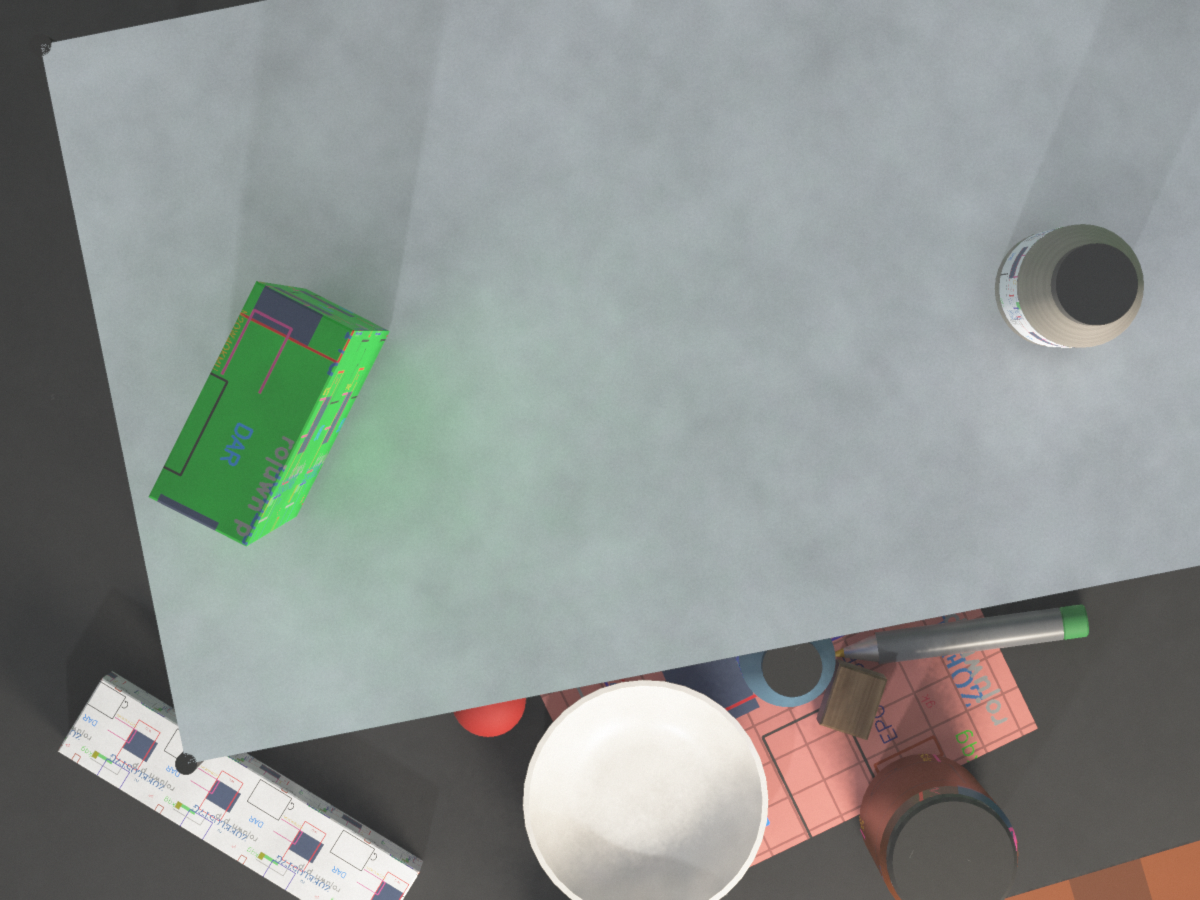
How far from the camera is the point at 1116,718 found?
1.70m

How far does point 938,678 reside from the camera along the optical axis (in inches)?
66.72

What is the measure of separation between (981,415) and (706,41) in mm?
186

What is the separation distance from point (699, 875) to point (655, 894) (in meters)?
0.03

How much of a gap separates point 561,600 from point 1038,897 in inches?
51.91

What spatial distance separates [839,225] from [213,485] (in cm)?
30.7

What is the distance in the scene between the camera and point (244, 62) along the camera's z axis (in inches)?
49.40

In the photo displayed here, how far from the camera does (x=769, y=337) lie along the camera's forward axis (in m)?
1.26

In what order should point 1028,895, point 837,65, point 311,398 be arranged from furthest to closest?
point 1028,895, point 837,65, point 311,398

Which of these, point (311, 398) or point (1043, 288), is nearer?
point (311, 398)

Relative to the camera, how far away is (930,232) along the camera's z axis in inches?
49.50

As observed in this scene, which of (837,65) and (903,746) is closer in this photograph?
(837,65)

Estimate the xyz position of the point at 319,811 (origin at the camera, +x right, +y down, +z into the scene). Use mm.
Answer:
(-148, 191, 1662)

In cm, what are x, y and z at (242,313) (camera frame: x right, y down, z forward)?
(-12.2, -4.7, 107.7)

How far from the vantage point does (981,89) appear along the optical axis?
125.5cm

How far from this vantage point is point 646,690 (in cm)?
167.1

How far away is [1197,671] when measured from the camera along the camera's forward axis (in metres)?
1.70
